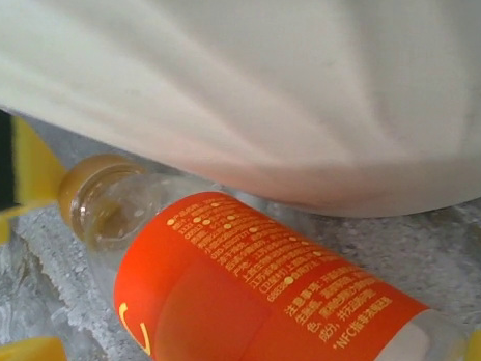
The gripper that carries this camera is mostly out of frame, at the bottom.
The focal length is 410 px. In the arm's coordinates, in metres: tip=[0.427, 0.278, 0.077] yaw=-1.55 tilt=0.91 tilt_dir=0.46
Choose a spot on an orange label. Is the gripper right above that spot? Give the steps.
Orange label: pixel (256, 318)
Where the gripper would land: (266, 353)
Offset right in the picture ≈ -0.001 m
Offset up in the picture ≈ 0.007 m
Picture right, in the arm's axes = (cos(yaw), sin(yaw)) = (cos(-1.55), sin(-1.55)) = (0.021, -1.000)
Picture up, in the arm's axes = (-sin(yaw), cos(yaw)) = (1.000, 0.021)
Move = offset right × picture right + offset up × picture up = -0.001 × (0.021, -1.000) + 0.007 × (1.000, 0.021) = (0.007, 0.001) m
New position = tip + move = (0.427, 0.278) + (0.007, 0.001) = (0.434, 0.279) m
Length of the move = √(0.007² + 0.001²) = 0.007 m
Lined up (within 0.02 m)? 0.007 < 0.02, so yes
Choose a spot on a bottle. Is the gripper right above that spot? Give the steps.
Bottle: pixel (288, 344)
Where the gripper would land: (266, 353)
Offset right in the picture ≈ 0.007 m
Offset up in the picture ≈ 0.001 m
Picture right, in the arm's axes = (cos(yaw), sin(yaw)) = (cos(-1.55), sin(-1.55)) = (0.021, -1.000)
Picture up, in the arm's axes = (-sin(yaw), cos(yaw)) = (1.000, 0.021)
Move = offset right × picture right + offset up × picture up = 0.007 × (0.021, -1.000) + 0.001 × (1.000, 0.021) = (0.001, -0.007) m
New position = tip + move = (0.427, 0.278) + (0.001, -0.007) = (0.428, 0.271) m
Length of the move = √(0.001² + (-0.007)²) = 0.007 m
Lined up (within 0.02 m)? 0.007 < 0.02, so yes
